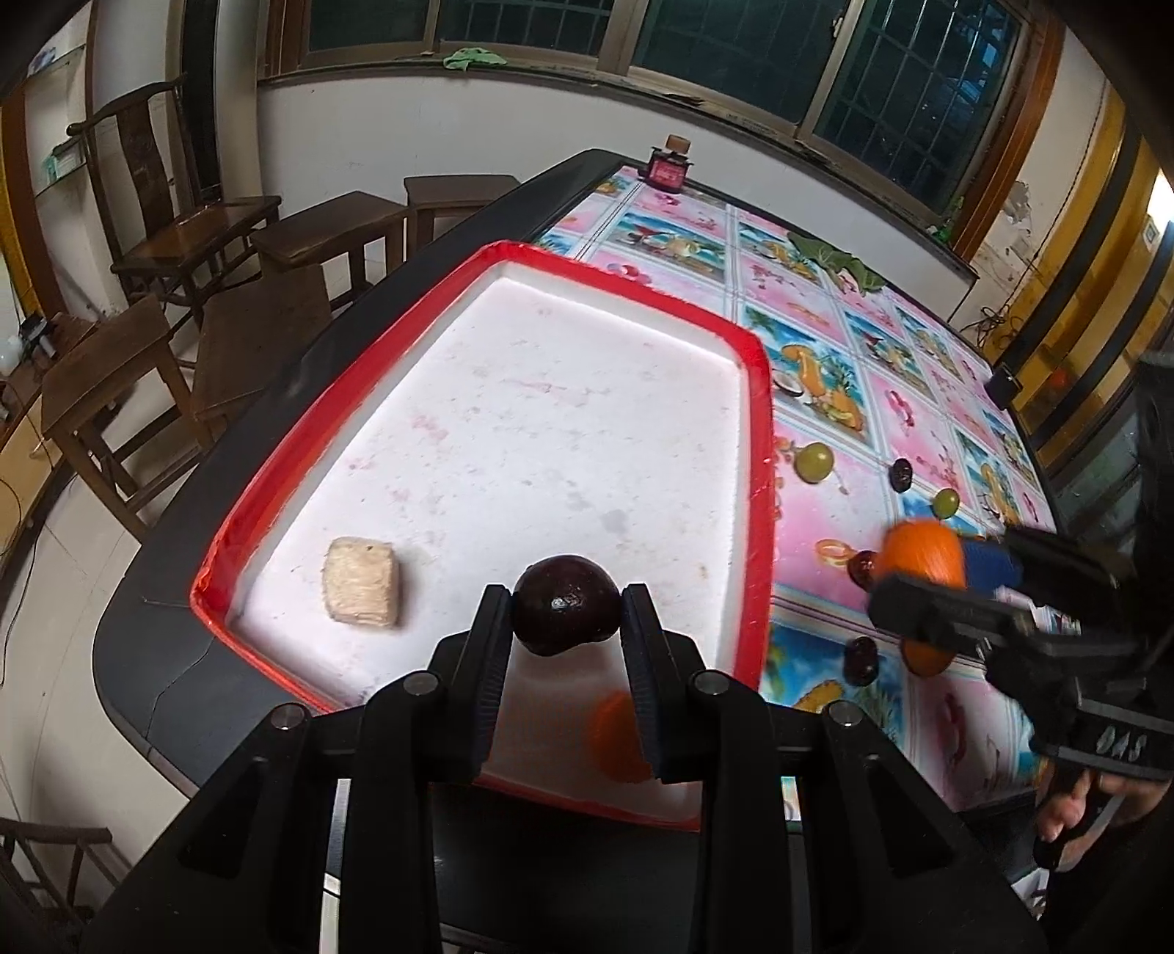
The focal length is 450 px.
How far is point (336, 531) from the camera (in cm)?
17.5
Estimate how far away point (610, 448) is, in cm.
23.2
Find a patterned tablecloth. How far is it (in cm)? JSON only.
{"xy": [866, 382], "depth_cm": 35.7}
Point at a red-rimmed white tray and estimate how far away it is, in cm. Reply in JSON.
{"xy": [756, 470], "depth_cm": 22.5}
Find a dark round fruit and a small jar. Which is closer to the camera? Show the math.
Dark round fruit: at (565, 602), depth ≈ 11.2 cm
Small jar: at (668, 167), depth ≈ 52.9 cm
Comparison: 11.2 < 52.9
Closer: dark round fruit
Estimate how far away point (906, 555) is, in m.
0.106
